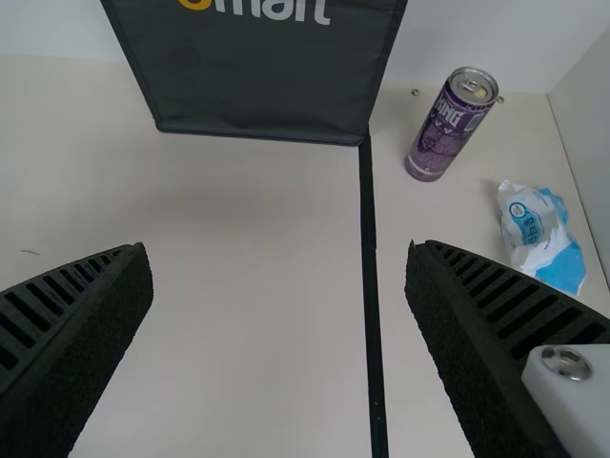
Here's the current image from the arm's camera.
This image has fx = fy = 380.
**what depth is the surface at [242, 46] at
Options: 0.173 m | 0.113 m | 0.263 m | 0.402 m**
0.402 m

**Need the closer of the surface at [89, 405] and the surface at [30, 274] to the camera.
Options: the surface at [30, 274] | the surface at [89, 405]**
the surface at [89, 405]

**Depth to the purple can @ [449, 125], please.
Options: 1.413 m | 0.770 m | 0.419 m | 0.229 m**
0.419 m

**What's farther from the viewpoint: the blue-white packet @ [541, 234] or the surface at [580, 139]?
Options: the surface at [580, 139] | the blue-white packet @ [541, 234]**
the surface at [580, 139]

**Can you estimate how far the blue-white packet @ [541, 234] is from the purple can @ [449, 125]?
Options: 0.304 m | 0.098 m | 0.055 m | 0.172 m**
0.172 m

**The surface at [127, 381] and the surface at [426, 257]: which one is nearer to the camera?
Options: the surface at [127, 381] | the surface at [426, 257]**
the surface at [426, 257]

